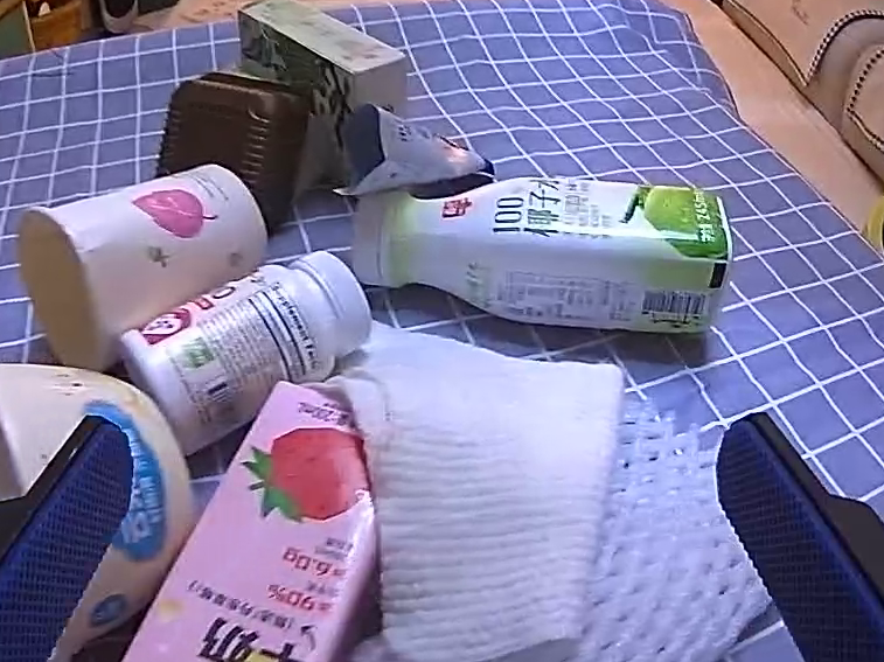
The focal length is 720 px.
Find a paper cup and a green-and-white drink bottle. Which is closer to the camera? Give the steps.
Paper cup: pixel (141, 255), depth ≈ 23.8 cm
Green-and-white drink bottle: pixel (550, 255), depth ≈ 26.8 cm
Depths: 23.8 < 26.8
Closer to the camera: paper cup
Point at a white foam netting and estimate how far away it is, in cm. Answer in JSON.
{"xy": [662, 554], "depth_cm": 18.8}
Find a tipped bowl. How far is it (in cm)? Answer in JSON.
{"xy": [55, 398], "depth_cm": 16.3}
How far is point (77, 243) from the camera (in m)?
0.22
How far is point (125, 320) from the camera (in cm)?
23.0
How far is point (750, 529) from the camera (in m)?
0.09
